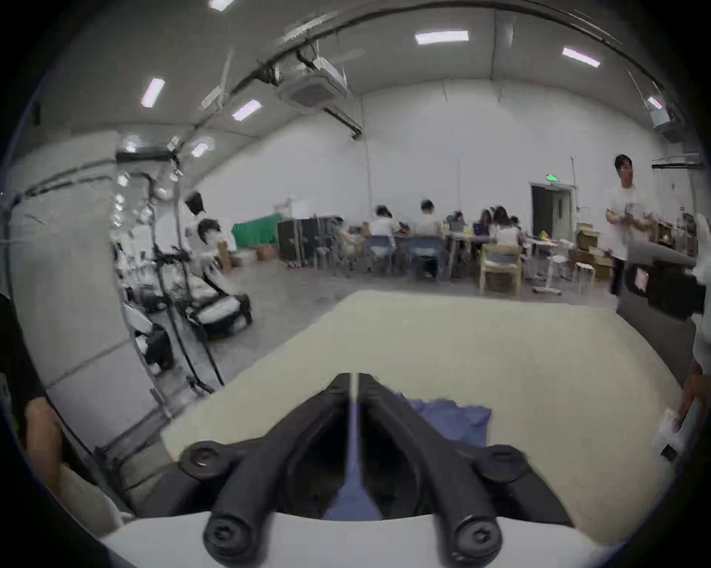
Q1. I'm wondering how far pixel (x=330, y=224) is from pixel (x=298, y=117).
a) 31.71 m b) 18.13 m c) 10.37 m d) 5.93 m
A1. d

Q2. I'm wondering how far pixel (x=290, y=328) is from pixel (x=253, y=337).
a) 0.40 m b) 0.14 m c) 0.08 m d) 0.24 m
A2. a

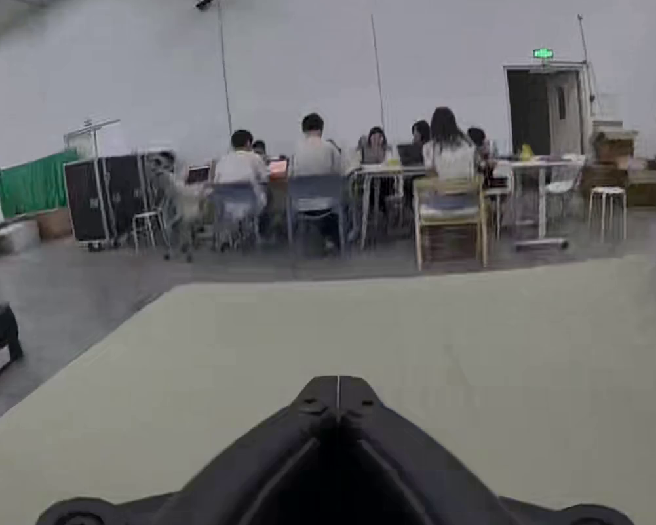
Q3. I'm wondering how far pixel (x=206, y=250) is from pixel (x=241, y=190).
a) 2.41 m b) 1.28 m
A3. b

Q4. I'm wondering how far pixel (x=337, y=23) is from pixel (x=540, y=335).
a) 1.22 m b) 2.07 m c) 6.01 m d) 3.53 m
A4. c

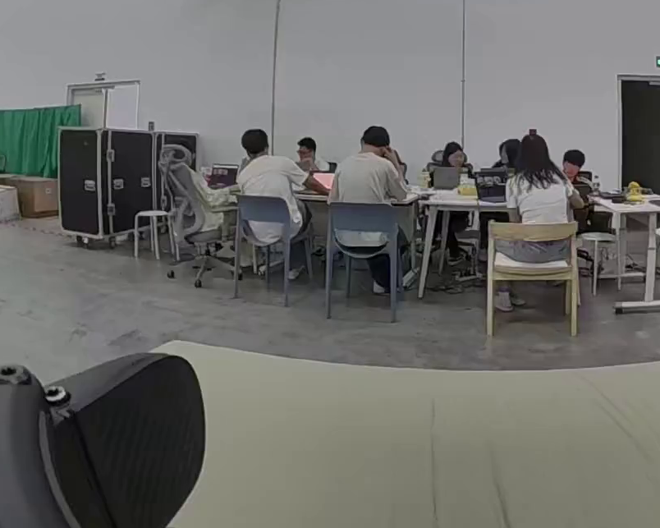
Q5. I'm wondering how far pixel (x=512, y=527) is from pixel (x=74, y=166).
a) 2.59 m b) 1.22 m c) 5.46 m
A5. c

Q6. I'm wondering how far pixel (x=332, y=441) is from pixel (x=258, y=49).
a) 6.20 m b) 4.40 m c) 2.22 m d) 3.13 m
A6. a

